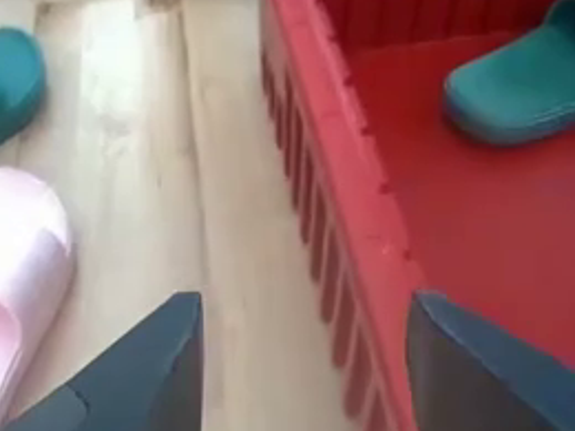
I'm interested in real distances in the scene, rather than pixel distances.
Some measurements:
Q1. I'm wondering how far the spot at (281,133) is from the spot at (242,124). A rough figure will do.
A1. ~74 mm

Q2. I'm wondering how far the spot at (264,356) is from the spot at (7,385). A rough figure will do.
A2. ~149 mm

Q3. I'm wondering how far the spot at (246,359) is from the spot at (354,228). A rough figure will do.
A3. ~210 mm

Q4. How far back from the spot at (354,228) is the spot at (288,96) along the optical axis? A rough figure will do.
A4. ~214 mm

